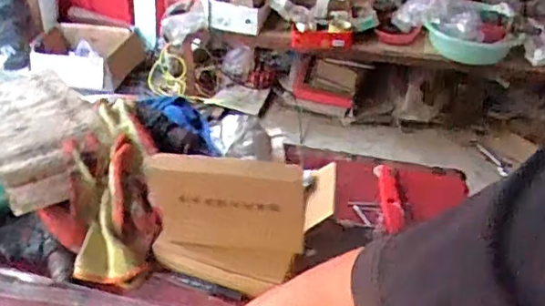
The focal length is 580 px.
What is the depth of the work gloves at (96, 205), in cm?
82.9
